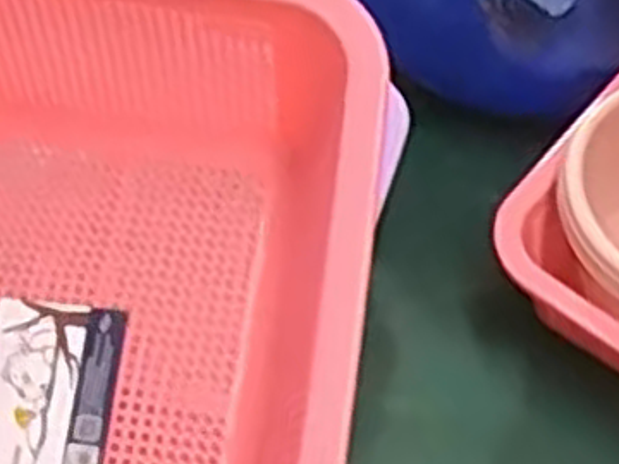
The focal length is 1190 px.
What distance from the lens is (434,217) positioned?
0.677 metres

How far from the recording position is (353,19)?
0.345m

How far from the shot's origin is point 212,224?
0.409m

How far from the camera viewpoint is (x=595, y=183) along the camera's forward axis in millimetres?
648

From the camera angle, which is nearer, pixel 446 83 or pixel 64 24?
pixel 64 24

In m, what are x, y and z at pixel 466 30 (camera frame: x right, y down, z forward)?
(0.088, -0.112, 0.658)

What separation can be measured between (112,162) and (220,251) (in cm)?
5.3

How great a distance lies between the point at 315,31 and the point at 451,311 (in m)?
0.305

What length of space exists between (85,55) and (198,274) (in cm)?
8.2

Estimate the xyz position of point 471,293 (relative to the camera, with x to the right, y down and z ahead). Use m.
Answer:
(0.089, 0.033, 0.653)

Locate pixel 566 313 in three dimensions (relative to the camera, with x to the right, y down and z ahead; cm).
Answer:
(12.7, 4.0, 58.8)

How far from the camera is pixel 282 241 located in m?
0.402

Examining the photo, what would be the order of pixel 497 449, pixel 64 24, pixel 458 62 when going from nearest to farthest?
pixel 64 24, pixel 497 449, pixel 458 62

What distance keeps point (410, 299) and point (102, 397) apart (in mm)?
275

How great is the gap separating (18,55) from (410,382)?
0.291m

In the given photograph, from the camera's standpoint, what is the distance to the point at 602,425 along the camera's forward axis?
63.2cm

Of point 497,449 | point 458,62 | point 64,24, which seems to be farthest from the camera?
point 458,62

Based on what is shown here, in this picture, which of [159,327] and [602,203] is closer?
[159,327]

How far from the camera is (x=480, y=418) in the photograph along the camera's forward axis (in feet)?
2.024

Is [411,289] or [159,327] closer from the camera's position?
[159,327]

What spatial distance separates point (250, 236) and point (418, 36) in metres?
0.301

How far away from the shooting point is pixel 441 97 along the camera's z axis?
2.344 feet

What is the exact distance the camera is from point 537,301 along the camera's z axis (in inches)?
23.42
